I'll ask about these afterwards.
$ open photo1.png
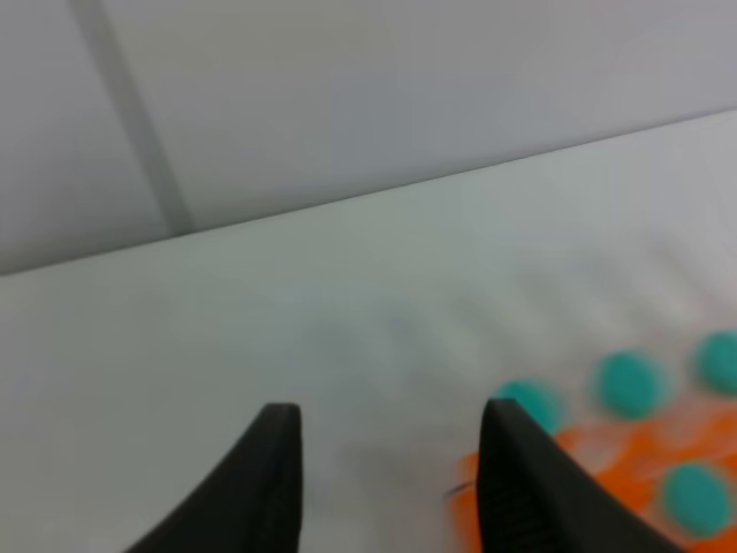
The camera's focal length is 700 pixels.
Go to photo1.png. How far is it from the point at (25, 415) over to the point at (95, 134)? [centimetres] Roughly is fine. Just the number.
13
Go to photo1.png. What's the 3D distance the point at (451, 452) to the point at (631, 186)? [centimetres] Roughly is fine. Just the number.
21
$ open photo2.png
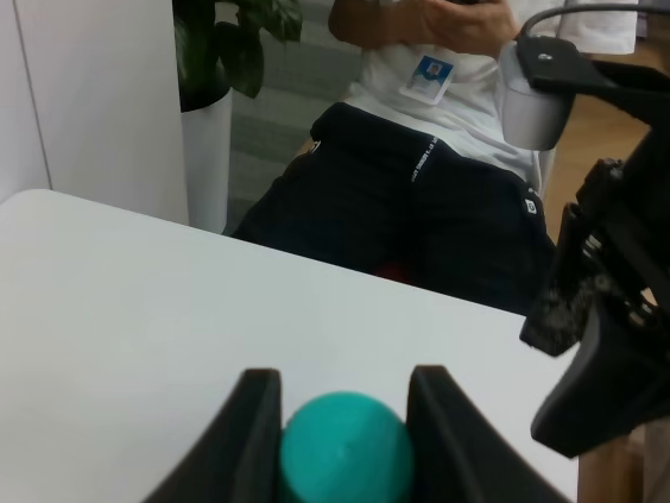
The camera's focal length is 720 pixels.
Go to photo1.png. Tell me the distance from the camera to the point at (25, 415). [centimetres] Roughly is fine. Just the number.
32
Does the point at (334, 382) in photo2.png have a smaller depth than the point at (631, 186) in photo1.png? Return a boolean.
false
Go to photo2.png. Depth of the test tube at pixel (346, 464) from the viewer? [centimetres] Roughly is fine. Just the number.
11
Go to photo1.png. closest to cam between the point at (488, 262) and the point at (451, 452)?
point at (451, 452)
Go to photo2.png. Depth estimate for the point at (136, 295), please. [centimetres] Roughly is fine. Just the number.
62
